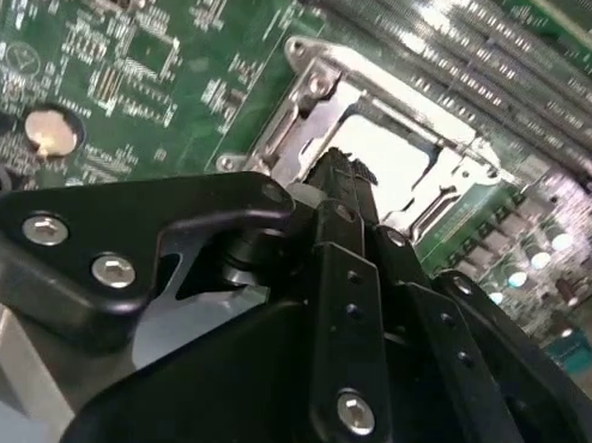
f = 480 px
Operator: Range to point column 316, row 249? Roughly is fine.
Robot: 4 inches
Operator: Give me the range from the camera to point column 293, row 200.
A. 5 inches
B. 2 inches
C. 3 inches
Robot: A
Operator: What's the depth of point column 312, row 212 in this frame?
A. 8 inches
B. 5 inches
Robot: B
